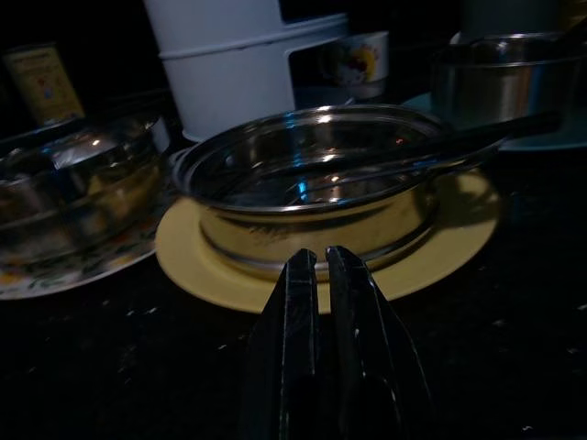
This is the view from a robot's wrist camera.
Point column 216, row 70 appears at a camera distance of 41 cm.
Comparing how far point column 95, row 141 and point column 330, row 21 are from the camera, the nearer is point column 95, row 141.
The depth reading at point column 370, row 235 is 19 cm.
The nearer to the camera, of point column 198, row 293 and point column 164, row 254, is point column 198, row 293.
